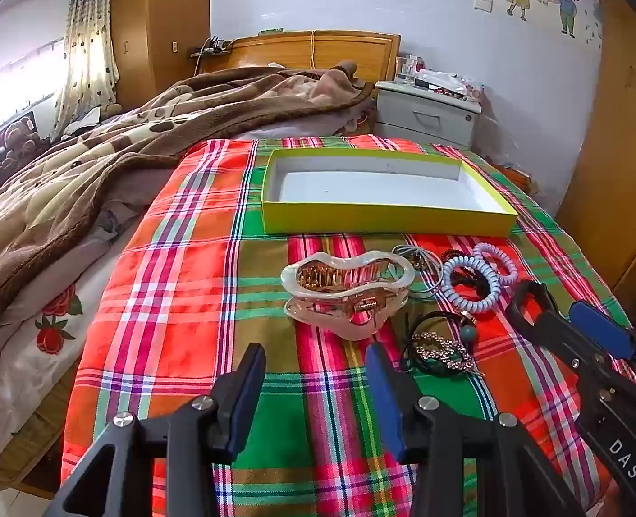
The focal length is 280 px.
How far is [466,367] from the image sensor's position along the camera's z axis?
0.149 meters

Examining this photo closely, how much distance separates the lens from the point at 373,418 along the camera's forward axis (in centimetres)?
13.3

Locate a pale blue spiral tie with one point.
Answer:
(472, 283)

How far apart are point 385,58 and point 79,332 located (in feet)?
5.055

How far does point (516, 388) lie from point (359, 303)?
13.2 cm

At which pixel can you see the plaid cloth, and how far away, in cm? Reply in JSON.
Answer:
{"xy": [182, 293], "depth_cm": 19.6}

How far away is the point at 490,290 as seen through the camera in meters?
0.199

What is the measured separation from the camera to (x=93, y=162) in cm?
55.6

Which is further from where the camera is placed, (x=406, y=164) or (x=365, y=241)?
(x=406, y=164)

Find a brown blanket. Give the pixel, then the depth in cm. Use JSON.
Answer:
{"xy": [92, 157], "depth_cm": 60.5}

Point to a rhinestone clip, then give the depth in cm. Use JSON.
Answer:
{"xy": [442, 351], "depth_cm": 15.9}

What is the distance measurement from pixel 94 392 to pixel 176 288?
105 millimetres

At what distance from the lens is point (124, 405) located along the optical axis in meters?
0.122

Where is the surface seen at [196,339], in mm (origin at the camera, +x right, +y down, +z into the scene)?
(-81, 53, 167)

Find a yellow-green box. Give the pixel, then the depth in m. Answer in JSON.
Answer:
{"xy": [386, 223], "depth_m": 0.254}

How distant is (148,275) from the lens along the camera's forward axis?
0.678 ft

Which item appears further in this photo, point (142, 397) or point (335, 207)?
point (335, 207)

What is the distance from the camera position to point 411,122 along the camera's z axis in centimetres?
91.7

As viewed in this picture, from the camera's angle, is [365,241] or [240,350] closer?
[240,350]

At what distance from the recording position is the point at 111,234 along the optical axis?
39.8 centimetres

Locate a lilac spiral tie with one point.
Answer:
[496, 261]

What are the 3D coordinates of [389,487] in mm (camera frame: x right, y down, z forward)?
(38, 117, 103)

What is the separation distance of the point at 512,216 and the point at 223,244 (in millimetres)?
303
